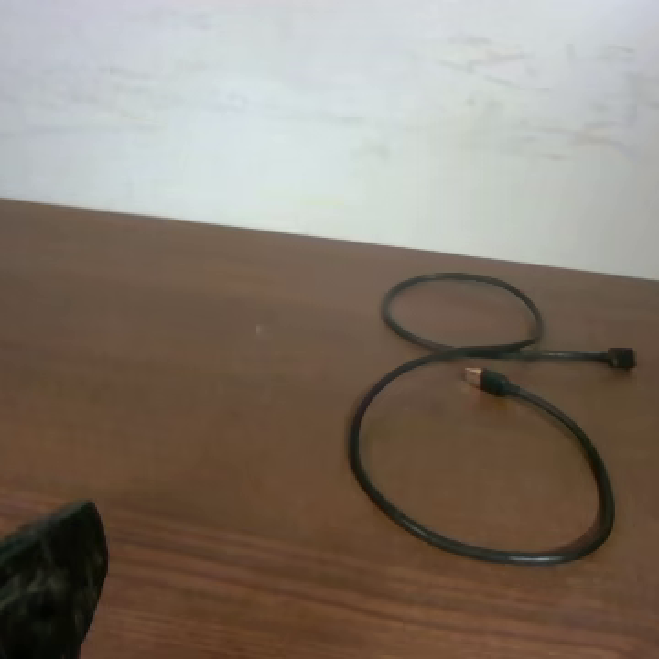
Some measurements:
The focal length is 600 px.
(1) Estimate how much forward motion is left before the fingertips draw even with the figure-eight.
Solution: ~15.2 cm
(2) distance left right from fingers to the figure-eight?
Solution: right by 4.0 cm
